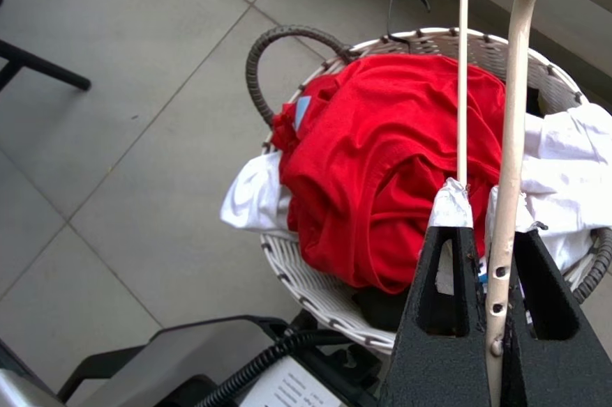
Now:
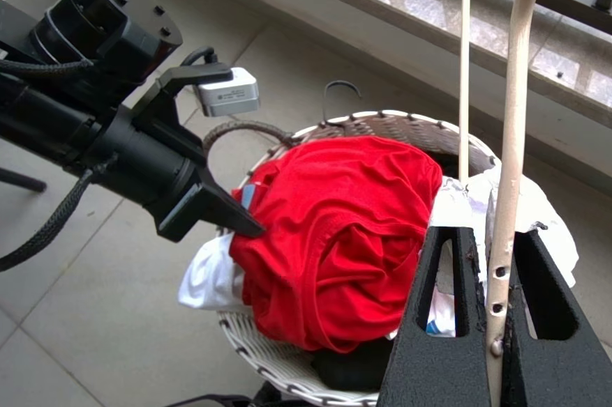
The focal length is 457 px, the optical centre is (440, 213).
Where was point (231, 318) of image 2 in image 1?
[274, 242]
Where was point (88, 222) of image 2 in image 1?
[132, 126]
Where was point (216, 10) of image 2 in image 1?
out of view
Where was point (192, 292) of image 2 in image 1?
[235, 210]
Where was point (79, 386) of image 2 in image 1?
[123, 287]
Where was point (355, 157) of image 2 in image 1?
[422, 79]
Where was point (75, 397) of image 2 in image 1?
[119, 296]
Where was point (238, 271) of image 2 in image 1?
[284, 193]
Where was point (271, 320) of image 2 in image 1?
[320, 252]
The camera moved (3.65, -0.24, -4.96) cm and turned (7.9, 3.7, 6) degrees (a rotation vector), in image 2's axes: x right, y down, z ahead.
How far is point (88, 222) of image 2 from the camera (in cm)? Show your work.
In image 1: (132, 126)
Lens distortion: small
Corrected for the turn = (132, 126) rotated by (-7.9, -3.7, -6) degrees = (87, 223)
Disparity in x = 87 - 88 = -1 px, too small to triangulate
Depth: about 96.1 cm
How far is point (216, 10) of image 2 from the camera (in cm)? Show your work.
In image 1: out of view, so can't triangulate
Depth: about 107.8 cm
